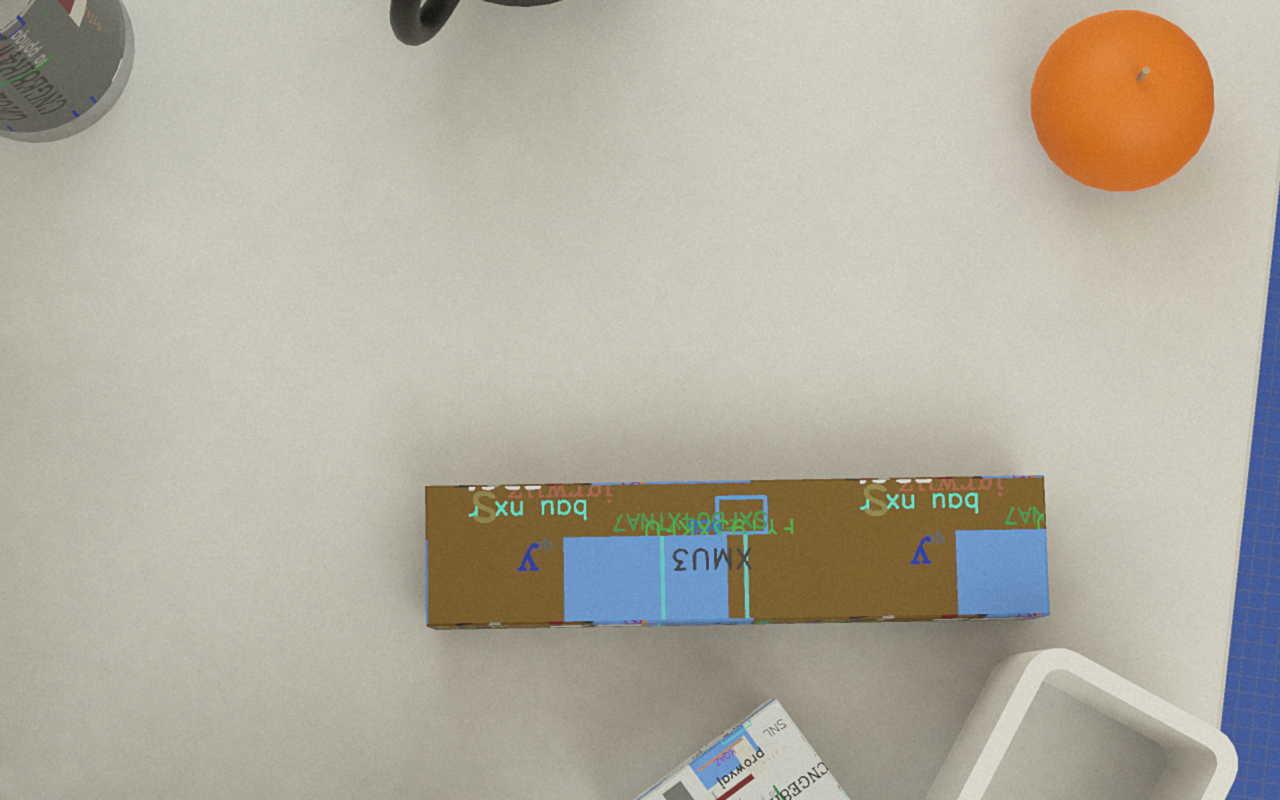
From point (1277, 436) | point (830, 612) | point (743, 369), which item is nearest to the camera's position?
point (830, 612)

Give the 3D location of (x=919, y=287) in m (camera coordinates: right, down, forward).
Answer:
(0.098, -0.039, 0.799)

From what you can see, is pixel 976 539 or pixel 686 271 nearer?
pixel 976 539

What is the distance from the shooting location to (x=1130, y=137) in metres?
0.753

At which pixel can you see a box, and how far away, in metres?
(736, 552), 0.750 metres

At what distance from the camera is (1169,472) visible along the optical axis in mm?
790

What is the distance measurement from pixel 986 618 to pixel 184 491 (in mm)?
278

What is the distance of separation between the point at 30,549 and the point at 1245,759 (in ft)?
3.768

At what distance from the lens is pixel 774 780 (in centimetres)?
72.4

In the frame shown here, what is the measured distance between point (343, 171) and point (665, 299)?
122 millimetres

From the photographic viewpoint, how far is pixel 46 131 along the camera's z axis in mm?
794

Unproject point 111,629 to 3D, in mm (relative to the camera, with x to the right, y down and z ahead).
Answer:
(-181, 79, 784)

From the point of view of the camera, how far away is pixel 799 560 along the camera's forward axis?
0.750 metres

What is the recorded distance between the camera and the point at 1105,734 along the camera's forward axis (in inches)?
30.53

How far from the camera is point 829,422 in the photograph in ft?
2.602

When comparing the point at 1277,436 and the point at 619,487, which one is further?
the point at 1277,436

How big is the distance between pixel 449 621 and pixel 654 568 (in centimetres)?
6.9

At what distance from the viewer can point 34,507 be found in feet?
2.592
